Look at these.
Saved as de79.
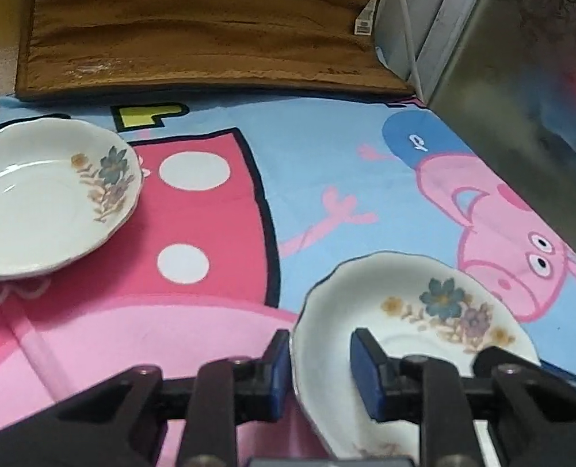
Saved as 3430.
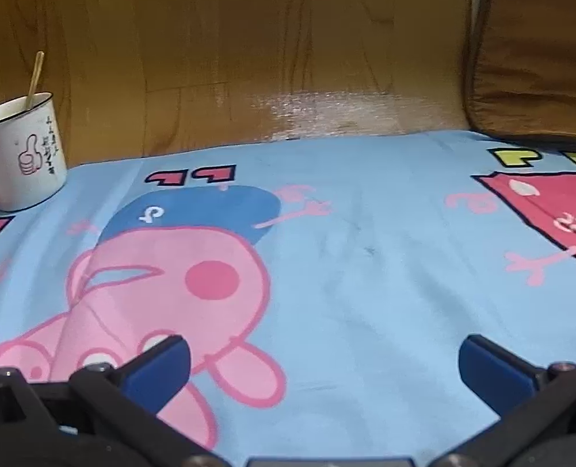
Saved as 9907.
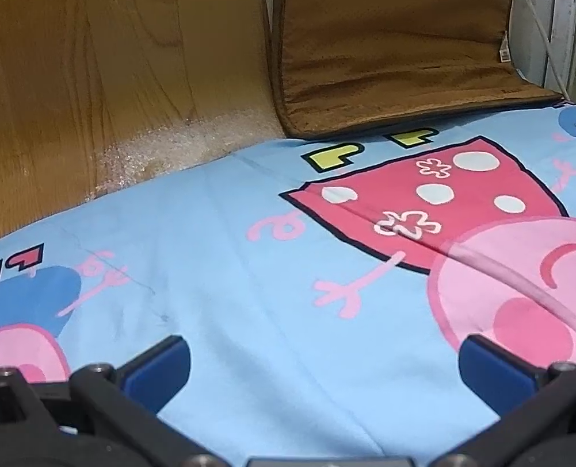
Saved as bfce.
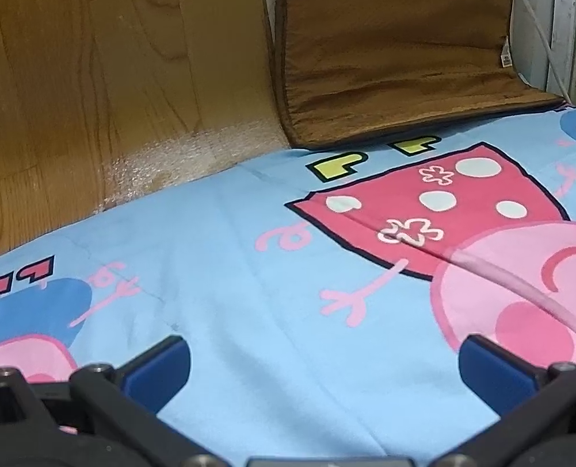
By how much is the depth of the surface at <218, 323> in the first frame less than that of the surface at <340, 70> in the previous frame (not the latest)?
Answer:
11.0 inches
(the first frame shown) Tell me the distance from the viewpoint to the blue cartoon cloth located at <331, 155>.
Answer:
10.9 inches
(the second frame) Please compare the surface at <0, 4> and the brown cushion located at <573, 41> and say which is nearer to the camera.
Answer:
the surface at <0, 4>
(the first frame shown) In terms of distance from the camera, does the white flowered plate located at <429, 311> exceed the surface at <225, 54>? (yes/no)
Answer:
no
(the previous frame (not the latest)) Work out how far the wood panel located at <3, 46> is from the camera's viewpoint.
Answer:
11.9 inches
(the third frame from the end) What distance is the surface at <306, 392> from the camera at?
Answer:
6.8 inches
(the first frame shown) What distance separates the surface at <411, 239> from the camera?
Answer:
9.2 inches
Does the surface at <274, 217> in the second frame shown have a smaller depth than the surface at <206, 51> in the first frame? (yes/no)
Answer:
yes
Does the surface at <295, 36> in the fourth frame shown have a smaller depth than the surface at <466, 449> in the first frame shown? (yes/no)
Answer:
no
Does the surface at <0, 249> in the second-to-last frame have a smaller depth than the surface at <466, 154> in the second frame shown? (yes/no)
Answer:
yes
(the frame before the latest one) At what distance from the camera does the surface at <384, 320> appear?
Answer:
8.2 inches
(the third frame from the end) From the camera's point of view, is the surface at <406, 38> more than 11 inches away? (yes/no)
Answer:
yes
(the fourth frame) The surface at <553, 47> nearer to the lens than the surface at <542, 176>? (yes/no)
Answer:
no
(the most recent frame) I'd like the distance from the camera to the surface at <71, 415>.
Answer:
3.4 inches
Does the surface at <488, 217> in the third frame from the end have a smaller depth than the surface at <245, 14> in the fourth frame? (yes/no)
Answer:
yes
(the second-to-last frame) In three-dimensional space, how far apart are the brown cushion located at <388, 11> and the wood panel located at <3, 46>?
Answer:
15.9 inches
